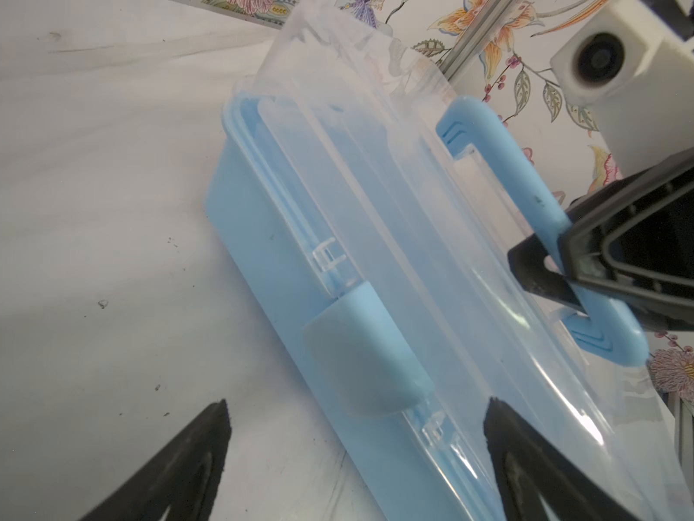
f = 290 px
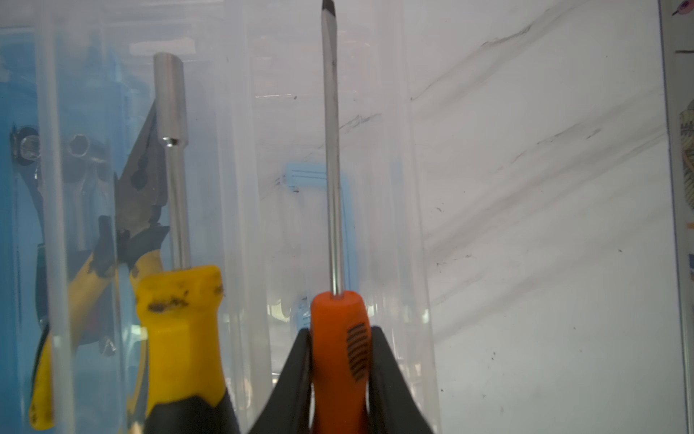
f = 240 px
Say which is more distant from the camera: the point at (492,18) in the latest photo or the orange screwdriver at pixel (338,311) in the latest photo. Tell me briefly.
the point at (492,18) in the latest photo

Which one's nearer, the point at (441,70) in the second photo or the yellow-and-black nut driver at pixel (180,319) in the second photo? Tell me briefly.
Pretty sure it's the yellow-and-black nut driver at pixel (180,319) in the second photo.

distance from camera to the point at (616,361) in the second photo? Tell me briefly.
0.215 m, roughly.

